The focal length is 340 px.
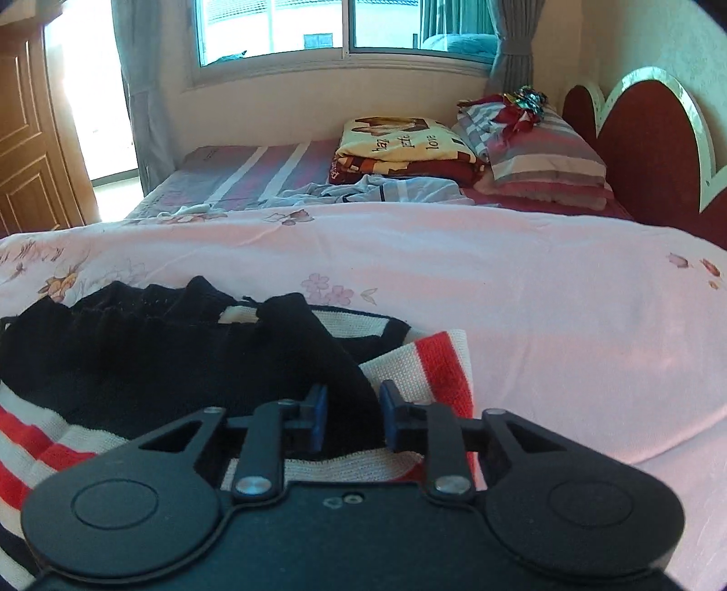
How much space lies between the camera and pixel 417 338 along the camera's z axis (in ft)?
0.657

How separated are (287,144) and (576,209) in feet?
4.313

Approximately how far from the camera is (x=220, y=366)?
0.182 meters

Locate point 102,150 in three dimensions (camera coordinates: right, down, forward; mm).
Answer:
(-2516, -1570, 2364)

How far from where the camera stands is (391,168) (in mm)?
1020

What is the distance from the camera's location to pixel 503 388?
178mm

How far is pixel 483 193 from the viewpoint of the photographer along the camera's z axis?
100.1cm

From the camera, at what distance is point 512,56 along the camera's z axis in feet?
3.714

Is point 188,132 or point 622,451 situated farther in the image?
point 188,132

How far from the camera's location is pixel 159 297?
23.1 cm

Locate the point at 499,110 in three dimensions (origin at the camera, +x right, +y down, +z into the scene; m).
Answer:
(0.539, -0.754, 1.041)

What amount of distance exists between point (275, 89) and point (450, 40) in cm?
107.6

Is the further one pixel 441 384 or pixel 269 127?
pixel 269 127

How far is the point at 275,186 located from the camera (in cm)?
109.6

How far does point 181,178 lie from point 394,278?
1384mm

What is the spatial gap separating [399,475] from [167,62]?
202.8cm

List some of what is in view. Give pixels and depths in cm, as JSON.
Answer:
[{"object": "sweater", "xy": [150, 359], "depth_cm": 18.9}]

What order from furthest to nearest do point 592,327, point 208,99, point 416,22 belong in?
1. point 416,22
2. point 208,99
3. point 592,327
